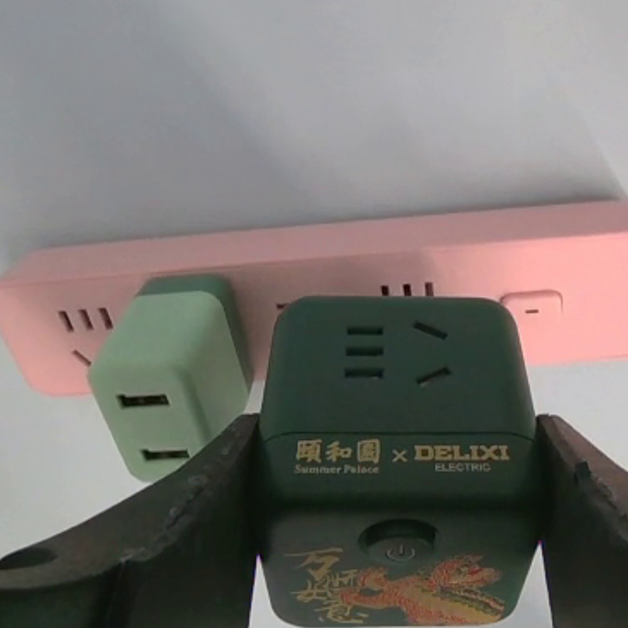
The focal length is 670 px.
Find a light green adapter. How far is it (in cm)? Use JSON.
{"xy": [169, 377], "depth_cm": 17.2}
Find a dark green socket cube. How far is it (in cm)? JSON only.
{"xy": [401, 498], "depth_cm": 12.1}
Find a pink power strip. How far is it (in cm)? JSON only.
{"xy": [573, 269], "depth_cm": 20.4}
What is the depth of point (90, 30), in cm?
19.1
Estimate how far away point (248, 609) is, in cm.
11.5
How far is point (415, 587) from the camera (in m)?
0.136
